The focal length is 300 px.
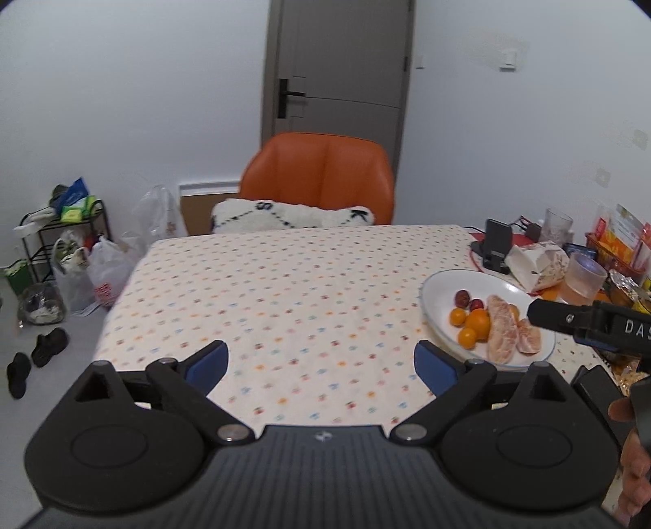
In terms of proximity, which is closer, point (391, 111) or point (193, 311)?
point (193, 311)

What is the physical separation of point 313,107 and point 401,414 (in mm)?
1691

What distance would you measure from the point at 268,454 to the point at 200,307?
0.365 meters

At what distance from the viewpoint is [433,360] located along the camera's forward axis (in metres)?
0.117

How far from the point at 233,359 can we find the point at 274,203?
24.38 inches

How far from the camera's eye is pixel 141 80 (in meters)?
1.202

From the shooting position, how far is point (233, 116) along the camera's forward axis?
148.3 centimetres

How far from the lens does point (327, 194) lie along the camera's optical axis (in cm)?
92.7

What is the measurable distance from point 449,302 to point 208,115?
160.3 cm

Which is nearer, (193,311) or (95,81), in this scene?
(193,311)

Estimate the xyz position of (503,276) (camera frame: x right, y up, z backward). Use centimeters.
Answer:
(35.1, -0.8, -51.7)

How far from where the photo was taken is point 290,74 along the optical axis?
141.9 centimetres

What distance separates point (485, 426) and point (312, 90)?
179.9 centimetres

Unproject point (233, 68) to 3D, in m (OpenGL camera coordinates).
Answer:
(-0.493, 1.116, -1.333)

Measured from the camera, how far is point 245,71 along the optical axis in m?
1.359

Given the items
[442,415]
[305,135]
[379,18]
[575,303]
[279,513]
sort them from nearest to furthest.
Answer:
[279,513], [442,415], [575,303], [305,135], [379,18]

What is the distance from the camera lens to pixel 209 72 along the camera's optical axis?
4.285 feet

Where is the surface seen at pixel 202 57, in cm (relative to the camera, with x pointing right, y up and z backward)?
(-66.2, 116.8, -124.8)

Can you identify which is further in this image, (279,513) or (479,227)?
(479,227)

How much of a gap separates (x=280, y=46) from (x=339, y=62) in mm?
354

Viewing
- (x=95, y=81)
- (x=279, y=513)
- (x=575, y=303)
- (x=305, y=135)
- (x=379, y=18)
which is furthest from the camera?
(x=379, y=18)

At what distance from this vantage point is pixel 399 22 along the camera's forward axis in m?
1.352

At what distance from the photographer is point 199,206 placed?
5.240 feet
